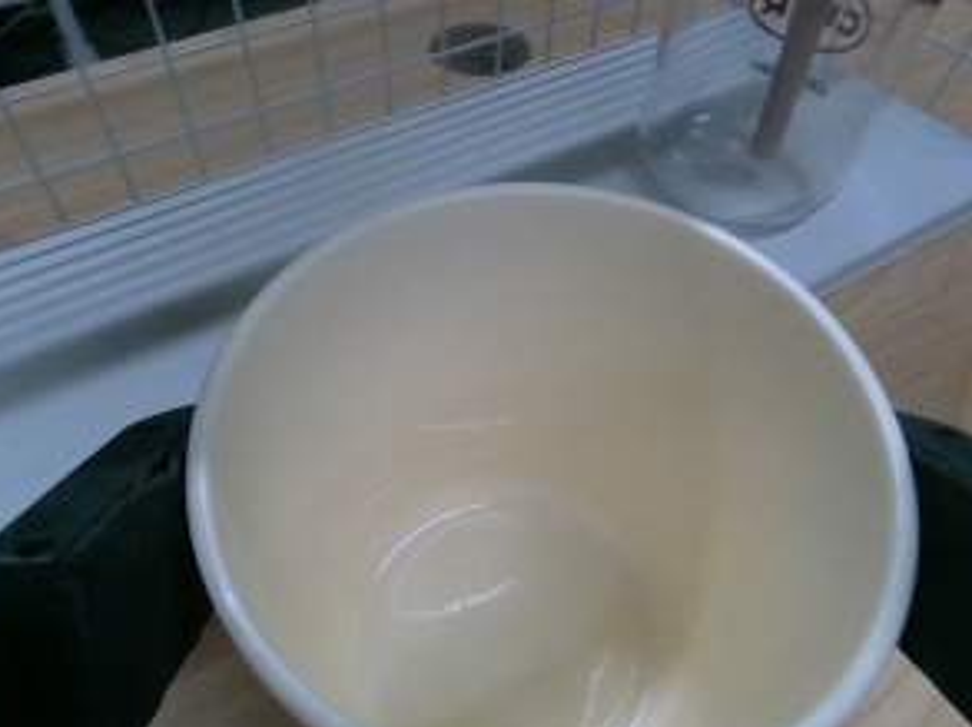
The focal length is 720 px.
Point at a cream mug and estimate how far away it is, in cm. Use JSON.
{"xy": [552, 509], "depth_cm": 14.6}
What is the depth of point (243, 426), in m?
0.089
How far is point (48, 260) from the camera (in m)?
0.235
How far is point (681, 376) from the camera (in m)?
0.114
